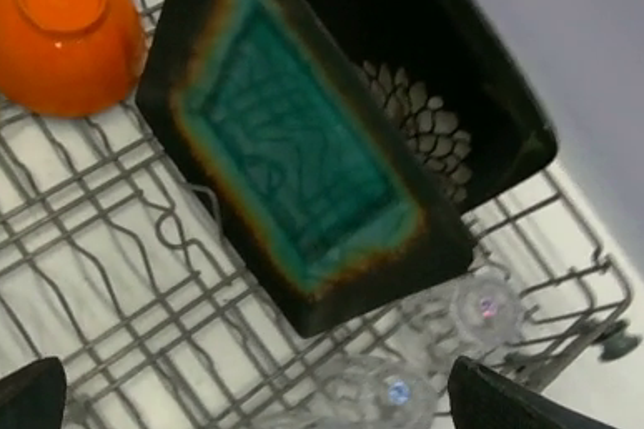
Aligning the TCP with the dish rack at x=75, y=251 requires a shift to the left.
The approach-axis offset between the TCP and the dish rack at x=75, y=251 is 20.5 cm.
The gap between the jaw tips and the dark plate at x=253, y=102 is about 23.5 cm.
